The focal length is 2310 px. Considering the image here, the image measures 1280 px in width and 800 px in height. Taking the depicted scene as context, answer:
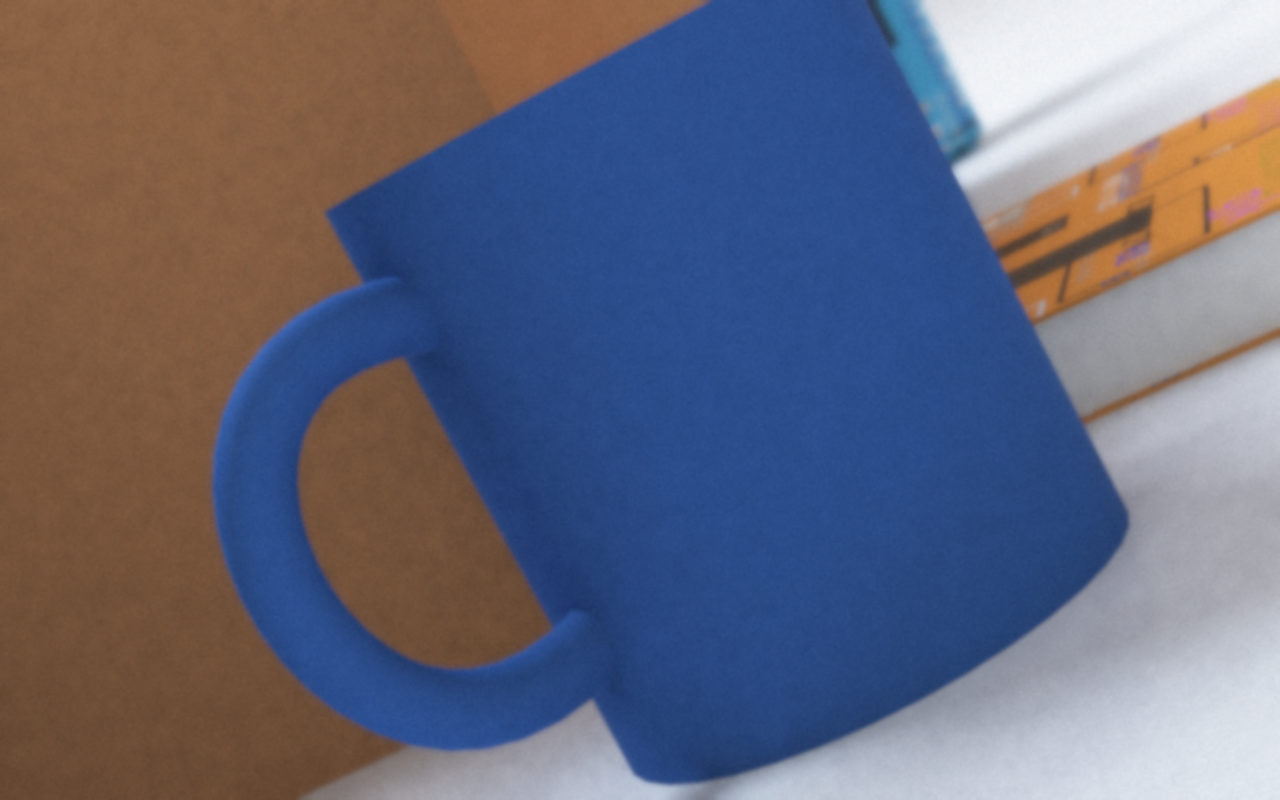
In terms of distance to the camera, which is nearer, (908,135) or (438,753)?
(908,135)

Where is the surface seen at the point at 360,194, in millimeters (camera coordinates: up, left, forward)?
(25, 34, 281)

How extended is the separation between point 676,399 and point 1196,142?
0.213 m

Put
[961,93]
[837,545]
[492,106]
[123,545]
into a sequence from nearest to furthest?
1. [837,545]
2. [492,106]
3. [123,545]
4. [961,93]

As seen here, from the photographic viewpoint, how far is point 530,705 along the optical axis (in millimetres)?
281

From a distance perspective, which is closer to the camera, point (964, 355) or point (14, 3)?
point (964, 355)

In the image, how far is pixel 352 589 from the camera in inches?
15.19

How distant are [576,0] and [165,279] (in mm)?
116

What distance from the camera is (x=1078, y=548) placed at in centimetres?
28.5

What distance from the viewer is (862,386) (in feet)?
0.893

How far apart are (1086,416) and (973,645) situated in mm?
96

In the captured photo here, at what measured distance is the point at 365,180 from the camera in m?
0.370

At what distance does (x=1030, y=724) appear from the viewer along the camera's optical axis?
0.814 ft

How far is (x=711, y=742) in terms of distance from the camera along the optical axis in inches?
11.17

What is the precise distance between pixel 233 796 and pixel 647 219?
0.570ft

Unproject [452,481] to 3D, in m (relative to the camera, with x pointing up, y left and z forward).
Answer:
(-0.013, 0.031, 0.379)

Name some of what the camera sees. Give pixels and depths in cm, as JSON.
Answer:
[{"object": "mug", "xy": [691, 406], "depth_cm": 27.0}]

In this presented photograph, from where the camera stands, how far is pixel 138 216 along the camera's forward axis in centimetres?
37.8
